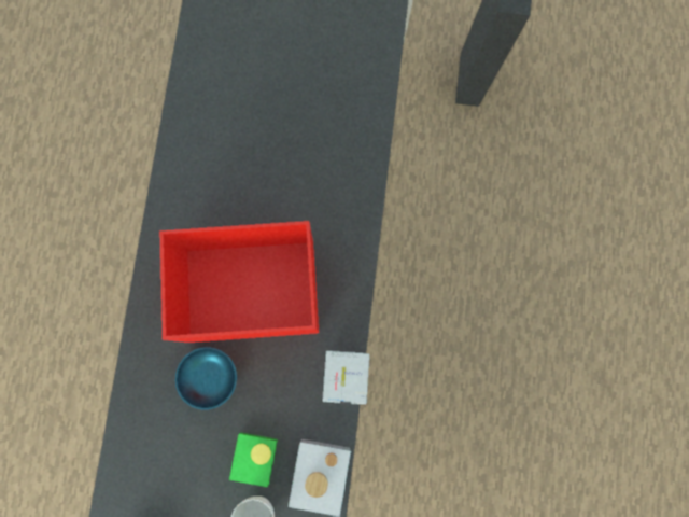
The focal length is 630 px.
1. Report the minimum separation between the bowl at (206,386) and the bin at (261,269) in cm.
1.4
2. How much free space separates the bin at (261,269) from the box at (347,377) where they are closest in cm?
4.4
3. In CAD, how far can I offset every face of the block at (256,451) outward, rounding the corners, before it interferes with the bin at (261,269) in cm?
18.8
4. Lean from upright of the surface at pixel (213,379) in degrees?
90
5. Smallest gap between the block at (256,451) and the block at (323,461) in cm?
4.8
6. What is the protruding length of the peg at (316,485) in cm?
2.1
